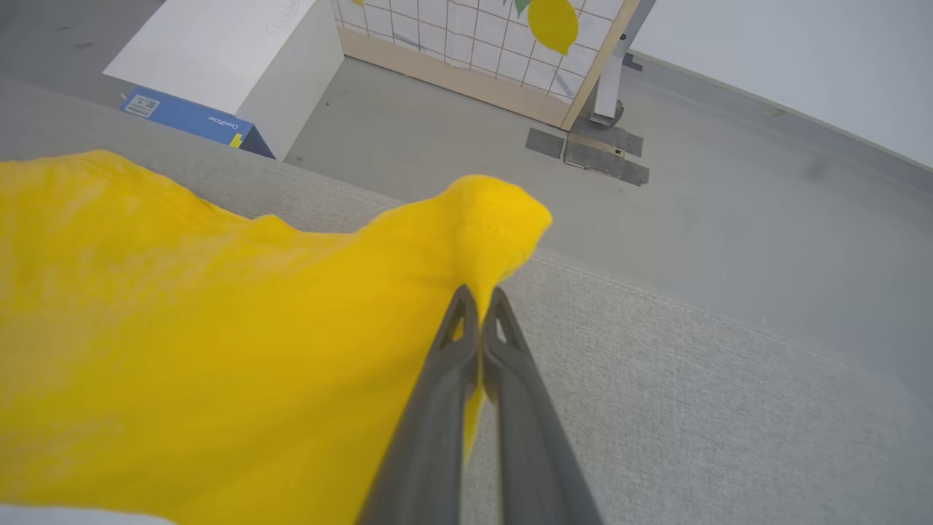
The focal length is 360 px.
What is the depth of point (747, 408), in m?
0.22
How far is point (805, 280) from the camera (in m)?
0.67
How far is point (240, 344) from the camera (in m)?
0.18
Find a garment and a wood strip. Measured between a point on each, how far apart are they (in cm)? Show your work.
Garment: at (219, 334), depth ≈ 18.2 cm
Wood strip: at (419, 66), depth ≈ 68.7 cm
Gap in the image plane ≈ 41.1 cm
Depth gap = 68.7 - 18.2 = 50.5 cm
Distance = √(gap in the image plane² + depth gap²) = √(41.1² + 50.5²) = 65.1 cm
